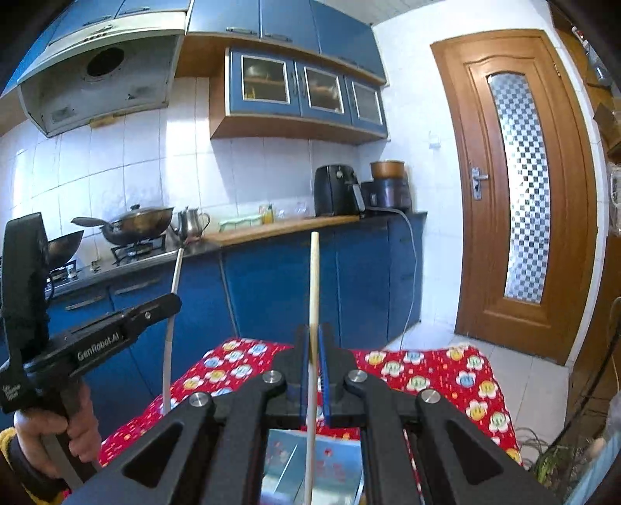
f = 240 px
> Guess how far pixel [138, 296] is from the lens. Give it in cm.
Somewhere near 56.2 cm.
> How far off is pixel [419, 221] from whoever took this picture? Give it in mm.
1362 mm or so.
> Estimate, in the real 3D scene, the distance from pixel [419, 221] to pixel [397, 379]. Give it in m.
1.245 m
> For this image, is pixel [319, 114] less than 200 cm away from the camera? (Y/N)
Y
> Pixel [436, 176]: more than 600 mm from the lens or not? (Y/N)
Y
